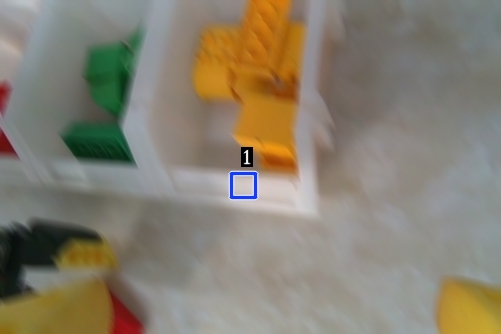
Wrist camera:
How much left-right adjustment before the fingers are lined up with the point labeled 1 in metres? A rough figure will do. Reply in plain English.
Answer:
Close to 0.02 m left.
